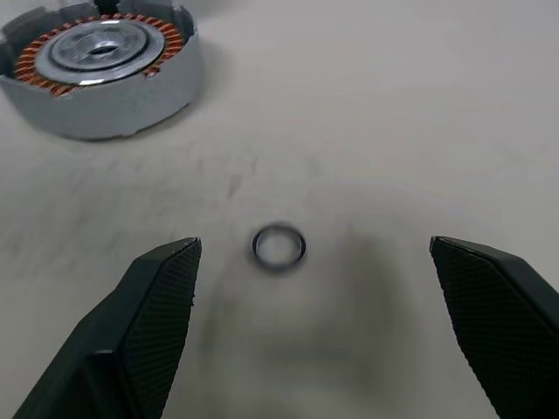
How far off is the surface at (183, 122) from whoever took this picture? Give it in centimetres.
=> 16.2 cm.
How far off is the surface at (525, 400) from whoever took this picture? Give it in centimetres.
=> 6.3 cm.
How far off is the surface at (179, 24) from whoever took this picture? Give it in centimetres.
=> 18.2 cm.
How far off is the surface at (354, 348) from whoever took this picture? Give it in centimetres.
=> 10.0 cm.
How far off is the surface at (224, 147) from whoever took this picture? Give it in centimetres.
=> 15.0 cm.
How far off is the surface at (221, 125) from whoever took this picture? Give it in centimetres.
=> 15.7 cm.
